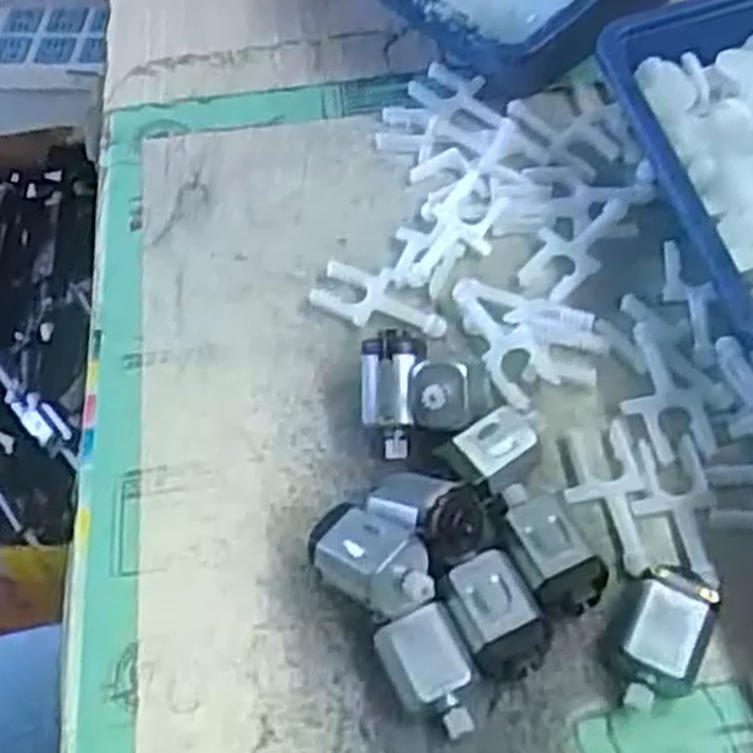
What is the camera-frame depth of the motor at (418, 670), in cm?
24.4
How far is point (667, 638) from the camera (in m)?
0.24
